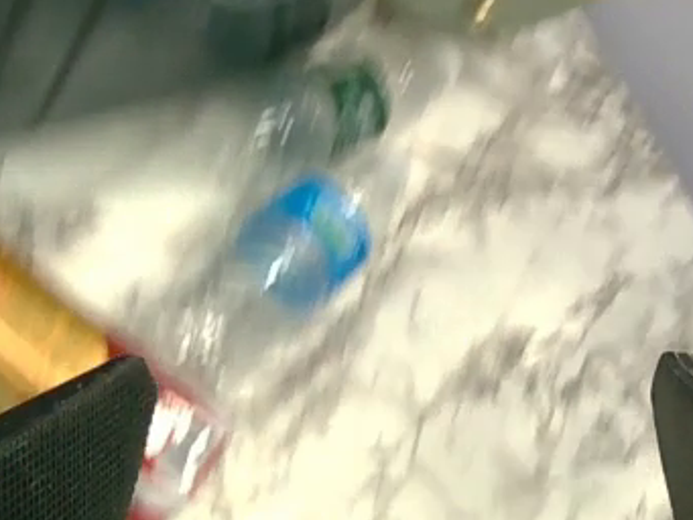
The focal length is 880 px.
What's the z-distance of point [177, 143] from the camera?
53.4 centimeters.
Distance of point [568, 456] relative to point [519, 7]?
34.3 centimeters.
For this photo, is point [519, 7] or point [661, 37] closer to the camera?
Point [519, 7].
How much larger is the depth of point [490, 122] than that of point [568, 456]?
11.3 centimeters.
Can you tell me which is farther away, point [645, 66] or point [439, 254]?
Point [645, 66].
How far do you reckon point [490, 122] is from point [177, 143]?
27.9 centimeters.
